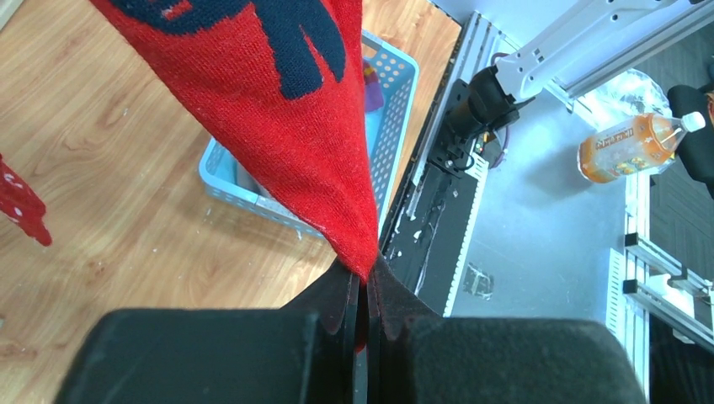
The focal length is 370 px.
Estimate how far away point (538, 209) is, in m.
0.683
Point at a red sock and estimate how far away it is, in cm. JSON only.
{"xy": [256, 61], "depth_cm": 7.6}
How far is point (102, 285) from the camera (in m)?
0.368
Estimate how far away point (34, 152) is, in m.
0.374
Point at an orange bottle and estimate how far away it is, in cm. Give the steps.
Location: (631, 147)
Endpoints: (632, 117), (649, 167)
Apparent size = √((649 − 632)² + (167 − 117)²) = 53 px
True size ≈ 10.0 cm
Distance from the camera = focal length × true size ÷ apparent size = 370 × 10.0 ÷ 53 = 69.8 cm
